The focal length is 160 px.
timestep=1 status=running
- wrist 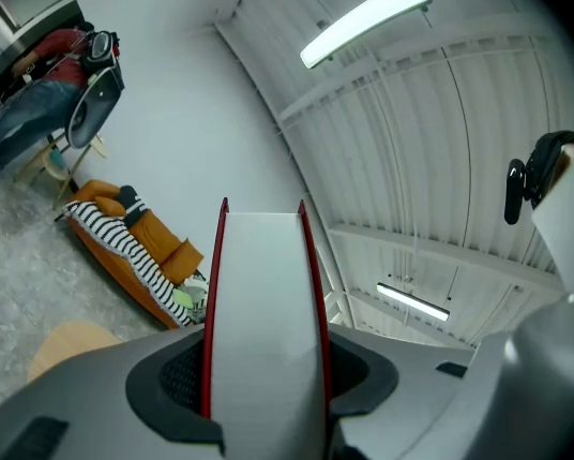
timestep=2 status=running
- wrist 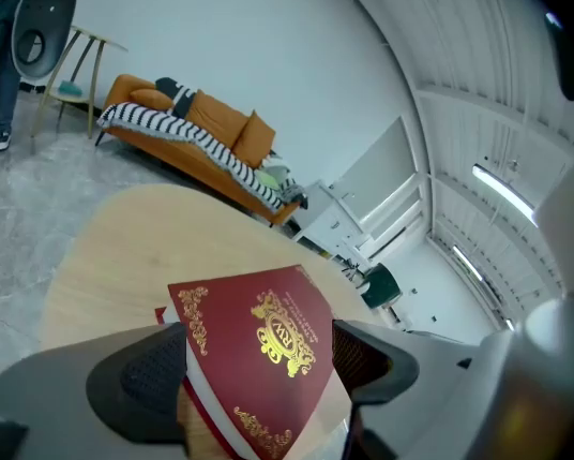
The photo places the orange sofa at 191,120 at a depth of 1.04 meters.
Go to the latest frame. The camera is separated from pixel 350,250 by 3.22 meters.
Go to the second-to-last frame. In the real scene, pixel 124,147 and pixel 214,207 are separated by 1.26 meters, point to point.
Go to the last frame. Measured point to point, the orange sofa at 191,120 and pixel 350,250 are 3.26 meters apart.
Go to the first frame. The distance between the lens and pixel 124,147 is 1.13 meters.
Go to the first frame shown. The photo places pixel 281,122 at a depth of 2.00 meters.
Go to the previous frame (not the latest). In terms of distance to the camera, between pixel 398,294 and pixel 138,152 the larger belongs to pixel 398,294.
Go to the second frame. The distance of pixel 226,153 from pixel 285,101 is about 0.87 meters.
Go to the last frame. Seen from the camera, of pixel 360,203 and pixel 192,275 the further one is pixel 360,203.
